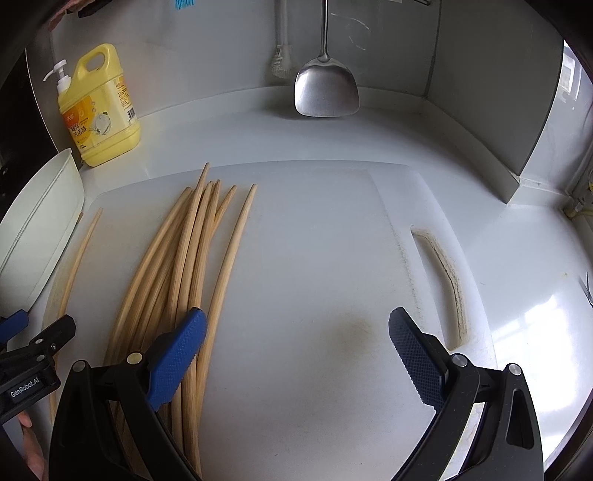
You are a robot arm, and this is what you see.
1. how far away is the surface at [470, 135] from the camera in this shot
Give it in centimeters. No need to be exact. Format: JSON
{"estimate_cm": 24}
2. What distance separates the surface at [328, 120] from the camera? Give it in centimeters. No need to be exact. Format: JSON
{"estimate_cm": 30}
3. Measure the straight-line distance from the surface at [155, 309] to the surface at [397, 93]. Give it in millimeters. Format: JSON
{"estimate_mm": 478}
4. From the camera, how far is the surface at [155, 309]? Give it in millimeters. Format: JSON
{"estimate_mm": 121}
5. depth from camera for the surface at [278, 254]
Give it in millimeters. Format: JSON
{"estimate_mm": 150}
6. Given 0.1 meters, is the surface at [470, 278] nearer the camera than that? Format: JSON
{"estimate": false}
